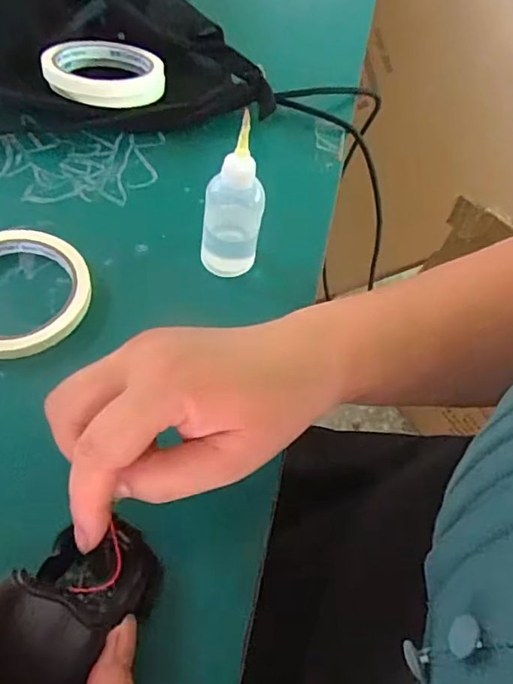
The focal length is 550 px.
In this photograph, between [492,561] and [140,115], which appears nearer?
[492,561]

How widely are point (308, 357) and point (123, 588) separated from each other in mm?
141

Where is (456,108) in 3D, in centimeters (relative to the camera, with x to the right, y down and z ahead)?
(39.0, -45.9, 111.6)

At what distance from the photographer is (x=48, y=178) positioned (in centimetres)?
41.4

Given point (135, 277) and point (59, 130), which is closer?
point (135, 277)

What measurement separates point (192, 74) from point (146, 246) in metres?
0.185

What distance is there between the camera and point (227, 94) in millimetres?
466

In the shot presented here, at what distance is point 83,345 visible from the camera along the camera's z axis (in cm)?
34.3

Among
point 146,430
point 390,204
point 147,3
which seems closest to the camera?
point 146,430

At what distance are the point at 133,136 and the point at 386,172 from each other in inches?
30.58

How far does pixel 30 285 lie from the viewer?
0.362 m

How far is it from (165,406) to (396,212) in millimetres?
1086

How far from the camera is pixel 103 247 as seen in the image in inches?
14.95

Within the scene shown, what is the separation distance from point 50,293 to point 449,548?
27.9 centimetres

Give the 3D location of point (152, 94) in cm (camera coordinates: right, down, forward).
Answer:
(-8.6, -20.4, 45.1)

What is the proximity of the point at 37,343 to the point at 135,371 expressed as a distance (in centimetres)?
14.0

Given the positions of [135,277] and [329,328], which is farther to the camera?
[135,277]

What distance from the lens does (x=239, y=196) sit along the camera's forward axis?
0.342m

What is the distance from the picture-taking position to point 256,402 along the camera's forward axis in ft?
0.751

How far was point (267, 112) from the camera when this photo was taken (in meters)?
0.478

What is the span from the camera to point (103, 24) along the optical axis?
1.592 ft

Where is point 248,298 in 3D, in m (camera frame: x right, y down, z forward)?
(-0.006, -0.031, 0.388)

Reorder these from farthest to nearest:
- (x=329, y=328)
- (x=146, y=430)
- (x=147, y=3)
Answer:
(x=147, y=3)
(x=329, y=328)
(x=146, y=430)
